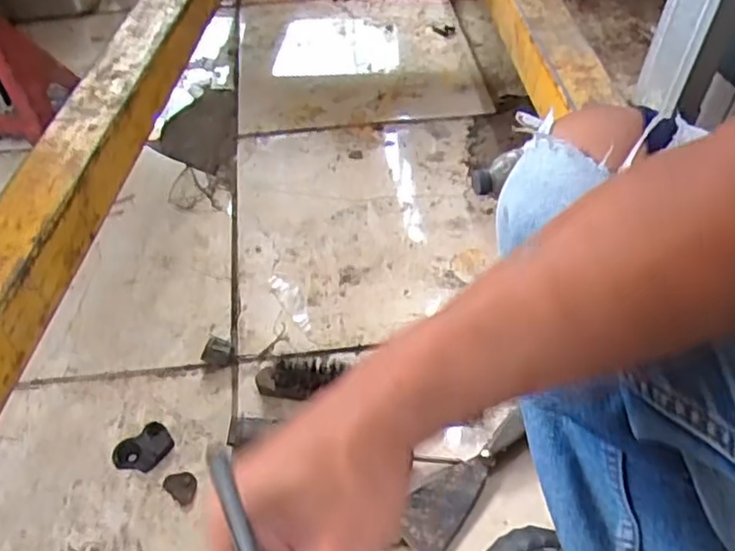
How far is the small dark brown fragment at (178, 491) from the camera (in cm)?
62.9
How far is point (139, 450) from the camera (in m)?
0.643
